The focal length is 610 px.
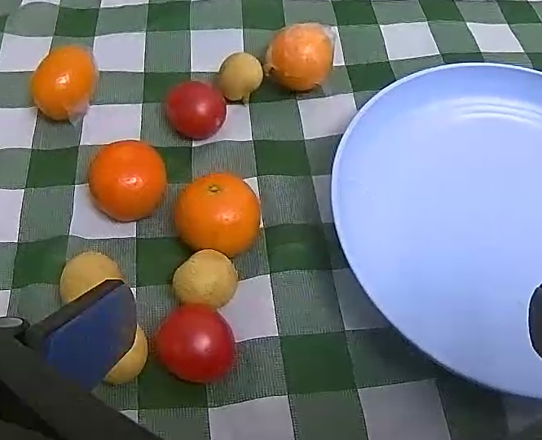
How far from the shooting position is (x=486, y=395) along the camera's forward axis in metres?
0.241

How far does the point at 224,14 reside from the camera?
1.240 feet

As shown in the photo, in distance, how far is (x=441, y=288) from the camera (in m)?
0.270

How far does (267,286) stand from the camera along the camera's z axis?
273 millimetres

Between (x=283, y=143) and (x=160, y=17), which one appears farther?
(x=160, y=17)

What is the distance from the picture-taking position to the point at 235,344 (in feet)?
0.789

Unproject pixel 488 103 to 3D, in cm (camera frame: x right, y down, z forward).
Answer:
(12.3, -6.4, 32.3)

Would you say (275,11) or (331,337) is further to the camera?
(275,11)

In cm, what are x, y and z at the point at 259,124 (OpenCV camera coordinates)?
(-0.7, -5.3, 33.8)

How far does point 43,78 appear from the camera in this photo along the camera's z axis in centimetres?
30.7

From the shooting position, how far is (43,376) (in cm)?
8.2

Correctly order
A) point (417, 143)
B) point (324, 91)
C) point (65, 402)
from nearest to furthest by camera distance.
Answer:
point (65, 402), point (417, 143), point (324, 91)

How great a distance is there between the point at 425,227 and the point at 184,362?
13.2 centimetres

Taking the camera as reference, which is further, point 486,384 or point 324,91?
point 324,91

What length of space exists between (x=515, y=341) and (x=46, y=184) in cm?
24.2

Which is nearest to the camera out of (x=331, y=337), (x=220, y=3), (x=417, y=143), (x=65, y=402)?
(x=65, y=402)

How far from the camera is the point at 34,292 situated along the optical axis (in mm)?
264

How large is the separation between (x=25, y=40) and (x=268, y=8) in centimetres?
16.2

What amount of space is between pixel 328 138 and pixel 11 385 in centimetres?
27.1

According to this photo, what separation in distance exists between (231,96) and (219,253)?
114 millimetres

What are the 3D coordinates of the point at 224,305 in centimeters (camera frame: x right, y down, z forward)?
(-2.1, 3.8, 26.6)

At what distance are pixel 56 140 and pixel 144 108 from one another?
0.054 meters

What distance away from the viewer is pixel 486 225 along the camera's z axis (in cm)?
29.2
